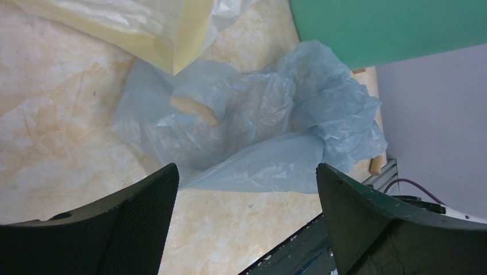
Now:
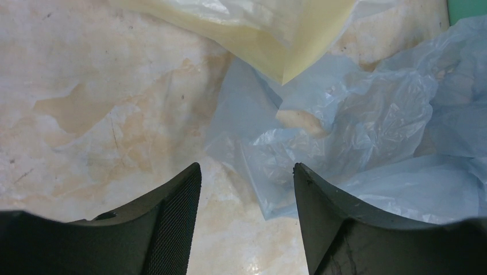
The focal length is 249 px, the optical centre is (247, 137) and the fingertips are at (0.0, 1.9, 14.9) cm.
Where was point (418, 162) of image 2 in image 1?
[286, 136]
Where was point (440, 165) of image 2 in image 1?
[300, 136]
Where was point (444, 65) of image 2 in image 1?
[302, 74]
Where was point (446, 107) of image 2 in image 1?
[304, 100]
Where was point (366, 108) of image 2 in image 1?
[247, 100]
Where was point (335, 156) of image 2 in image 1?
[229, 140]
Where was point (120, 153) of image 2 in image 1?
[33, 140]
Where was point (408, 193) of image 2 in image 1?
[280, 154]
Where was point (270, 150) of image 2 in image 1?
[173, 135]
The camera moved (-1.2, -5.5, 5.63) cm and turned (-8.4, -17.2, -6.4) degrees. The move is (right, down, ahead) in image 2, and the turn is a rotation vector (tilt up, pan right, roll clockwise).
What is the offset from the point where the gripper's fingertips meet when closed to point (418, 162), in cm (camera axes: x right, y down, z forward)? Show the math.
Same point in image 1: (286, 136)
Lens distortion: small
Without the rotation = (286, 136) rotated by (8.4, 17.2, 6.4) degrees = (372, 106)
Parallax in y = 106 - 162 = -56 px
Pixels from centre = 106 - 137 = -31 px
Depth = (focal length × move down - pixels from centre × move ahead) / parallax = (249 × (-5.5) - (-31) × 5.63) / (-56) = (-1369.5 - (-174.53)) / (-56) = -1194.97 / (-56) = 21.3 cm
Right of the camera ≈ 14.8 cm
Down from the camera ≈ 2.2 cm
Offset = (right, down, depth) - fingertips = (14.8, 2.2, 21.3) - (0.0, 1.9, 14.9) = (14.8, 0.3, 6.4) cm
Is that point where the fingertips would close? no
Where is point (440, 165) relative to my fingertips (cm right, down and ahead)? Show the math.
Same point in image 1: (300, 136)
Lens distortion: small
Without the rotation = (300, 136) rotated by (8.4, 17.2, 6.4) degrees = (389, 108)
Parallax in y = 108 - 165 = -57 px
Pixels from centre = 108 - 137 = -29 px
Depth = (focal length × move down - pixels from centre × move ahead) / parallax = (249 × (-5.5) - (-29) × 5.63) / (-57) = (-1369.5 - (-163.27)) / (-57) = -1206.23 / (-57) = 21.2 cm
Right of the camera ≈ 16.7 cm
Down from the camera ≈ 2.4 cm
Offset = (right, down, depth) - fingertips = (16.7, 2.4, 21.2) - (0.0, 1.9, 14.9) = (16.7, 0.5, 6.3) cm
Is that point where the fingertips would close? no
